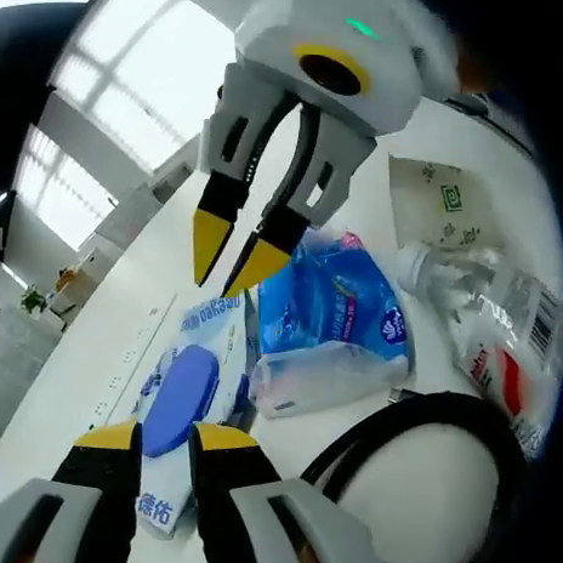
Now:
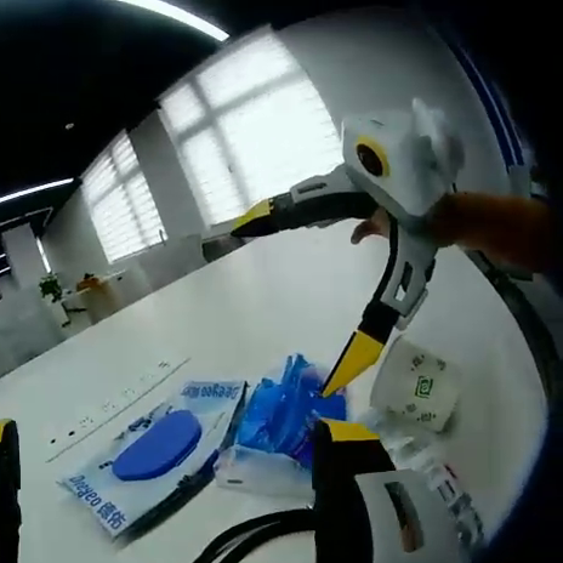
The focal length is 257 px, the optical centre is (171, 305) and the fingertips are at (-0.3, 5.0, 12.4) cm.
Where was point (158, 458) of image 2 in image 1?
[182, 415]
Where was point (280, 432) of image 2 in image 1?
[313, 316]
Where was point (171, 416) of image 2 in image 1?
[179, 359]
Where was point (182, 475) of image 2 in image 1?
[215, 423]
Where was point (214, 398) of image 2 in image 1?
[216, 317]
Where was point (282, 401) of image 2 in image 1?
[295, 280]
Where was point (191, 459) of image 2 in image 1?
[218, 400]
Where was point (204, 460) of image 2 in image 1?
[234, 394]
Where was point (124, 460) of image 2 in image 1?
[147, 432]
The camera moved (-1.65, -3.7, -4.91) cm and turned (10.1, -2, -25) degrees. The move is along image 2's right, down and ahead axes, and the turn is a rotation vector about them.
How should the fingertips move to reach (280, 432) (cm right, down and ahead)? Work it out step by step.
Same point in image 1: (313, 316)
Lens distortion: too large to triangulate
Estimated depth: about 15.5 cm
Right of the camera: about 7.7 cm
Down from the camera: about 9.1 cm
Offset = (right, down, depth) - fingertips = (7.7, 9.1, 15.5) - (-0.3, 5.0, 12.4) = (8.0, 4.1, 3.1) cm
If I closed now, would that point be between the fingertips? no
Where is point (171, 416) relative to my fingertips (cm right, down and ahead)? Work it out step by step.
Same point in image 1: (179, 359)
Lens distortion: small
Corrected for the turn = (179, 359) rotated by (-10.1, 2, 25) degrees = (153, 407)
Shift in x = 153 - 171 = -18 px
Pixels from centre = 153 - 171 = -18 px
Depth = (focal length * move right - pixels from centre * move ahead) / shift = (257 * (-1.65) - (-18) * (-4.91)) / (-18) = (-424.05 - 88.38) / (-18) = -512.43 / (-18) = 28.5 cm
Right of the camera: about 0.0 cm
Down from the camera: about 13.2 cm
Offset = (right, down, depth) - fingertips = (0.0, 13.2, 28.5) - (-0.3, 5.0, 12.4) = (0.3, 8.2, 16.1) cm
If I closed now, would that point be between the fingertips? no
